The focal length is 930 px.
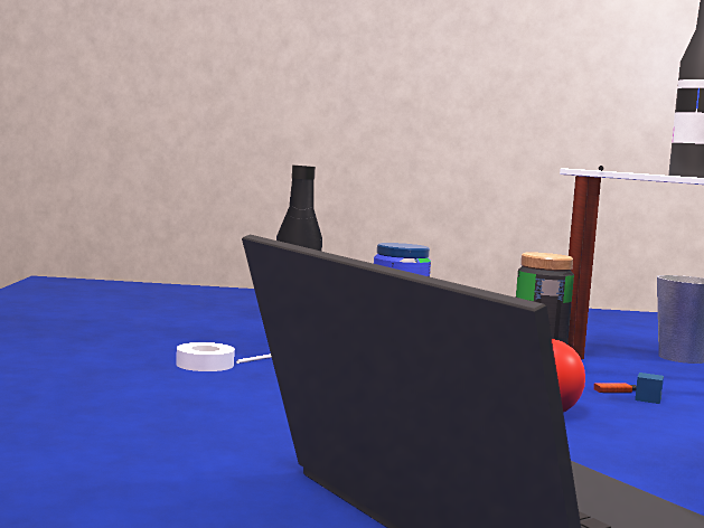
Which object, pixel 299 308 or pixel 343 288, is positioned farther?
pixel 299 308

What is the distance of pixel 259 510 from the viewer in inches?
25.36

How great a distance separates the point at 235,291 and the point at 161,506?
990 millimetres

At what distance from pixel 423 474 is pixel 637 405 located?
20.31 inches

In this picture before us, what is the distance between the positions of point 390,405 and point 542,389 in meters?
0.150

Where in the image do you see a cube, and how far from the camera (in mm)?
[649, 387], 1011 mm

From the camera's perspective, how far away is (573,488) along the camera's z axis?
44.8cm

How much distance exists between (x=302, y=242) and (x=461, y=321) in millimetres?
727

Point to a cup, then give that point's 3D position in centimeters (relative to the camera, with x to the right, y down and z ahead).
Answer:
(686, 317), at (45.1, 7.2, 123.0)

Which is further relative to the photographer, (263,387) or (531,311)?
(263,387)

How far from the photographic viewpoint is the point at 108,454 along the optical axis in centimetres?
74.2

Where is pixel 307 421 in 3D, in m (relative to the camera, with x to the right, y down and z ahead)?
(-0.033, 0.115, 0.679)

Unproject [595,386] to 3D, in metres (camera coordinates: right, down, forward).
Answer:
(0.280, 0.141, 1.052)

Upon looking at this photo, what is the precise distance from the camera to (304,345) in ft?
2.095

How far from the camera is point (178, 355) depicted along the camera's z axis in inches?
41.19

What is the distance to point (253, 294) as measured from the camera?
1599 mm

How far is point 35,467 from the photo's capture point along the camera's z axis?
70.6 centimetres

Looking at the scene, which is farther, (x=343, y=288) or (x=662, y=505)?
(x=662, y=505)

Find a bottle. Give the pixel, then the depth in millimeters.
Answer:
(702, 95), 1073 millimeters

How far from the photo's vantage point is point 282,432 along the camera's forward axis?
2.712 ft
